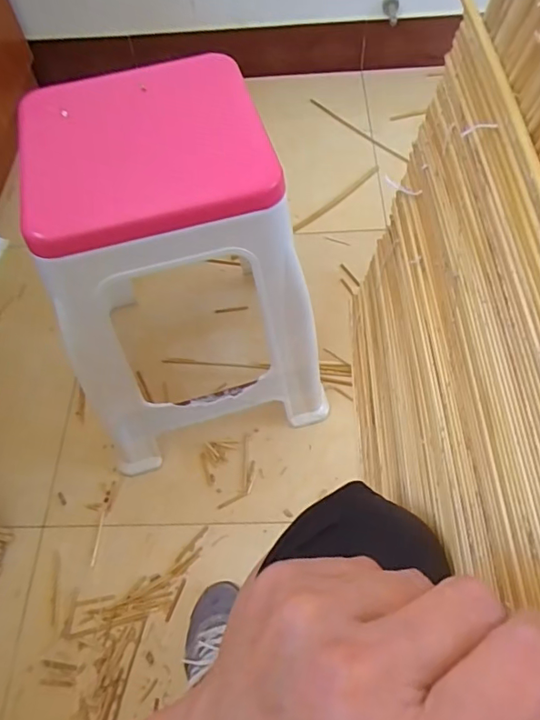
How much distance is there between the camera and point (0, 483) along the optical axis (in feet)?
2.56

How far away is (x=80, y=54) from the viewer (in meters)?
1.31

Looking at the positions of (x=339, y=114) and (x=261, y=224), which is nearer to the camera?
(x=261, y=224)

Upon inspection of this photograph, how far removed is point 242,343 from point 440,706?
82.7cm

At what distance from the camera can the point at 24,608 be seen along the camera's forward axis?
2.319 ft

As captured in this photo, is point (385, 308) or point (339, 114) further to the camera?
point (339, 114)

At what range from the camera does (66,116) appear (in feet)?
1.88

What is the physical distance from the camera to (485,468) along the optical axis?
28.8cm

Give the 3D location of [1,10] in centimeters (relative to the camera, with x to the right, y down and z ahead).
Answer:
(-60.8, -79.2, 117.2)

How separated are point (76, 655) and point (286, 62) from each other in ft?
4.51

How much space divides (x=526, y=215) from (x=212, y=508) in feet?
2.12

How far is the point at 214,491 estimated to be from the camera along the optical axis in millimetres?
790

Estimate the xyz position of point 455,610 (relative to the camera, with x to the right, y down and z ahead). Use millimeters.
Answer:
(52, 71, 146)

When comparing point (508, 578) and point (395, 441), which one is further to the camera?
point (395, 441)

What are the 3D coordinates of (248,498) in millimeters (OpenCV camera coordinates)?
(-33, 211, 789)

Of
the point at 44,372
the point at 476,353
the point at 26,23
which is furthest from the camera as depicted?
the point at 26,23

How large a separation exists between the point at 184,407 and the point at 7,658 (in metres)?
0.39

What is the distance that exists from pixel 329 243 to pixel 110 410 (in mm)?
580

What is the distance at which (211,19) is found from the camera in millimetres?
1279

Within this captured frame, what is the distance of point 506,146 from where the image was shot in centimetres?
24.9

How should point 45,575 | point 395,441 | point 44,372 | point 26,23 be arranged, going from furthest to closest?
point 26,23 → point 44,372 → point 45,575 → point 395,441

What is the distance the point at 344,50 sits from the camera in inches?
51.84

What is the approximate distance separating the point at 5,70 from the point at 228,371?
876 millimetres
